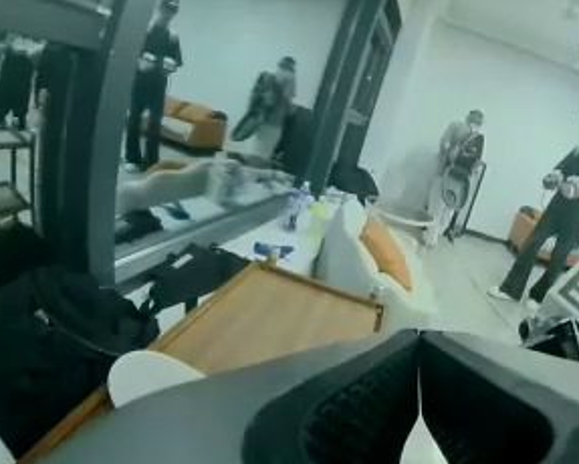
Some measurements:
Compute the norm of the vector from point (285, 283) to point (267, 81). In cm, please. 332.0
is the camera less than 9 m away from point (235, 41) yes
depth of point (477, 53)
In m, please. 2.986
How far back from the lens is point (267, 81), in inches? 133.7
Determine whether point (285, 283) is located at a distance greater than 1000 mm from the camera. no
